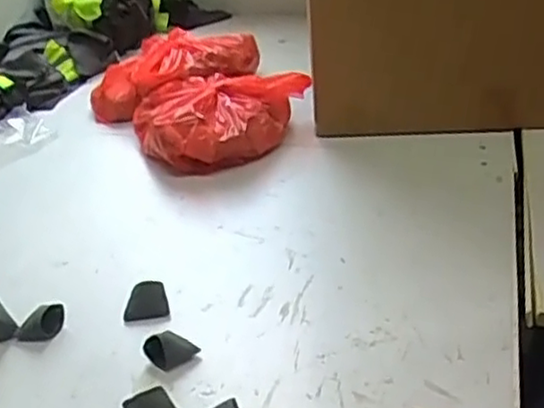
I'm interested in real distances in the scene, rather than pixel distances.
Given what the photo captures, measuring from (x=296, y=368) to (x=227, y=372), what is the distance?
0.199ft

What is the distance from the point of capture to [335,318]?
2.109 feet

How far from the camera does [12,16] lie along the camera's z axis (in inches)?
47.68

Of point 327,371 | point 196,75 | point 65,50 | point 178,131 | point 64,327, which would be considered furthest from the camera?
point 65,50

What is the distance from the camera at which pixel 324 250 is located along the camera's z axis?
73.0 cm

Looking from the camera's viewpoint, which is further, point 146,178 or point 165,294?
point 146,178

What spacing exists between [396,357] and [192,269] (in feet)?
0.791

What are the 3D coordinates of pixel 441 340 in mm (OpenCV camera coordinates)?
(152, 122, 617)

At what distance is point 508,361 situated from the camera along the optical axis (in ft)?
1.928

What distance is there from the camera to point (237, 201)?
838 mm

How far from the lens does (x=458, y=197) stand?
2.646ft

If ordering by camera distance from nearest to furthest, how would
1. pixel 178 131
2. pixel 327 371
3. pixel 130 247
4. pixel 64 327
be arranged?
pixel 327 371 < pixel 64 327 < pixel 130 247 < pixel 178 131

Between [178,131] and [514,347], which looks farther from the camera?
[178,131]

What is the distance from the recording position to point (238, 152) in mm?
901

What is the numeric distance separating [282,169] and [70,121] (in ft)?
1.290

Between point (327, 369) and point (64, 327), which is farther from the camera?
point (64, 327)

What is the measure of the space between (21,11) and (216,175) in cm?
59.7

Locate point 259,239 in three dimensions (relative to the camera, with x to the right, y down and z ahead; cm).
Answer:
(-1.5, 4.0, 76.8)

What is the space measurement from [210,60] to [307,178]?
30.3 cm

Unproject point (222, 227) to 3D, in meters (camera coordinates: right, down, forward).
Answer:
(-0.058, 0.028, 0.799)

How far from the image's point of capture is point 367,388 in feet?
1.884

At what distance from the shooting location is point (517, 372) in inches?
22.72

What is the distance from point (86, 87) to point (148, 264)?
521mm
